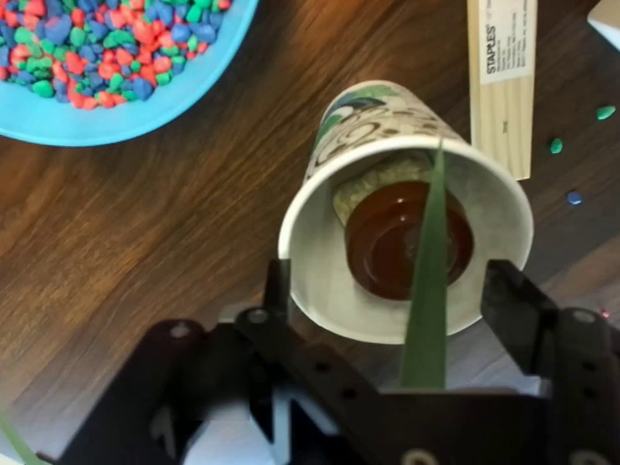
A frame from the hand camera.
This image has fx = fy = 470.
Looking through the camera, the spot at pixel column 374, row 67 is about 24 cm away.
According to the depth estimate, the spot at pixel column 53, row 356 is 36 cm from the camera.
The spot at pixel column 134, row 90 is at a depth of 20 cm.
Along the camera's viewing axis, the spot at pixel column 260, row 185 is 28 cm out.
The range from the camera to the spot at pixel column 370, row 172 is 17 cm.
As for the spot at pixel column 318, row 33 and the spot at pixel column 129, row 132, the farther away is the spot at pixel column 318, row 33.
